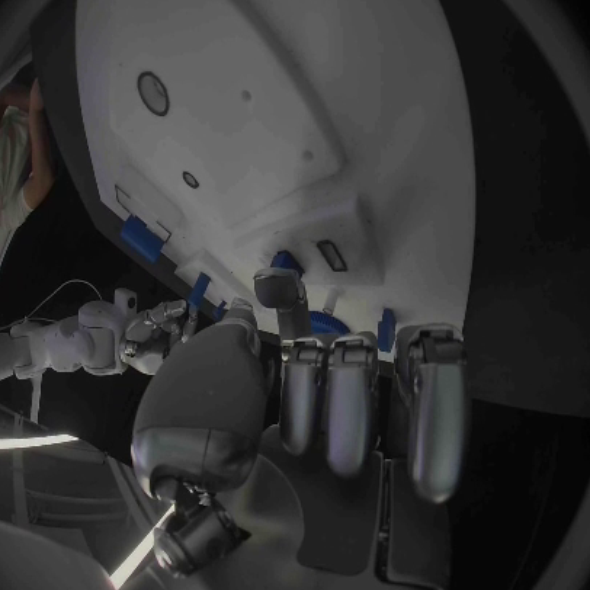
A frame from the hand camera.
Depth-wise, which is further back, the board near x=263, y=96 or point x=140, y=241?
The more distant is point x=140, y=241.
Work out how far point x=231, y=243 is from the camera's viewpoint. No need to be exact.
The camera is 18 cm from point x=231, y=243.
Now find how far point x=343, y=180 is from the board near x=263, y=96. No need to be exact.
The distance is about 5 cm.
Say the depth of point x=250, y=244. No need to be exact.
Maybe 14 cm.
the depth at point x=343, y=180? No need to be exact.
9 cm or so.
